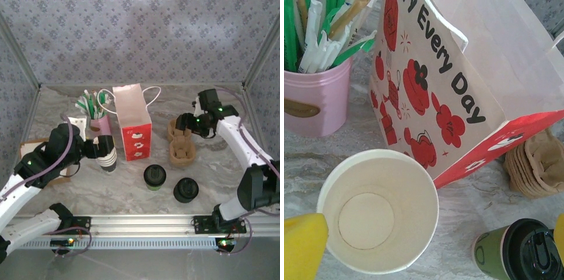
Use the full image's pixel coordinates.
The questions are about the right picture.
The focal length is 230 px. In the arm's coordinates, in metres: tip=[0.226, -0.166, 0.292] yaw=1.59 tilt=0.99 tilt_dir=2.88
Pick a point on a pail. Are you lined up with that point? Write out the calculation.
Pail: pixel (303, 94)
Where the gripper would land if lowered vertically: (375, 246)
Error right in the picture ≈ -0.102 m
Error up in the picture ≈ 0.152 m
Picture right, in the arm's axes = (cos(yaw), sin(yaw)) = (cos(1.59), sin(1.59)) = (-0.019, 1.000)
Picture up, in the arm's axes = (-sin(yaw), cos(yaw)) = (-1.000, -0.019)
Move = error right * picture right + error up * picture up = -0.102 * (-0.019, 1.000) + 0.152 * (-1.000, -0.019) = (-0.150, -0.105) m
New position = tip + move = (0.226, -0.166) + (-0.150, -0.105) = (0.076, -0.271) m
Distance to move = sqrt((-0.150)^2 + (-0.105)^2) = 0.183 m
Lined up (within 0.02 m)? 0.183 >= 0.02, so no
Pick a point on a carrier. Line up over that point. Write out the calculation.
Carrier: pixel (542, 169)
Where the gripper would land if lowered vertically: (375, 246)
Error right in the picture ≈ 0.308 m
Error up in the picture ≈ 0.144 m
Picture right, in the arm's axes = (cos(yaw), sin(yaw)) = (cos(1.59), sin(1.59)) = (-0.019, 1.000)
Picture up, in the arm's axes = (-sin(yaw), cos(yaw)) = (-1.000, -0.019)
Move = error right * picture right + error up * picture up = 0.308 * (-0.019, 1.000) + 0.144 * (-1.000, -0.019) = (-0.150, 0.305) m
New position = tip + move = (0.226, -0.166) + (-0.150, 0.305) = (0.076, 0.139) m
Distance to move = sqrt((-0.150)^2 + 0.305^2) = 0.340 m
Lined up before the move (within 0.02 m)? 0.340 >= 0.02, so no
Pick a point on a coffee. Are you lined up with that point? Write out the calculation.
Coffee: pixel (519, 257)
Where the gripper would land if lowered vertically: (375, 246)
Error right in the picture ≈ 0.168 m
Error up in the picture ≈ -0.009 m
Picture right, in the arm's axes = (cos(yaw), sin(yaw)) = (cos(1.59), sin(1.59)) = (-0.019, 1.000)
Picture up, in the arm's axes = (-sin(yaw), cos(yaw)) = (-1.000, -0.019)
Move = error right * picture right + error up * picture up = 0.168 * (-0.019, 1.000) + (-0.009) * (-1.000, -0.019) = (0.006, 0.168) m
New position = tip + move = (0.226, -0.166) + (0.006, 0.168) = (0.232, 0.002) m
Distance to move = sqrt(0.006^2 + 0.168^2) = 0.168 m
Lined up (within 0.02 m)? 0.168 >= 0.02, so no
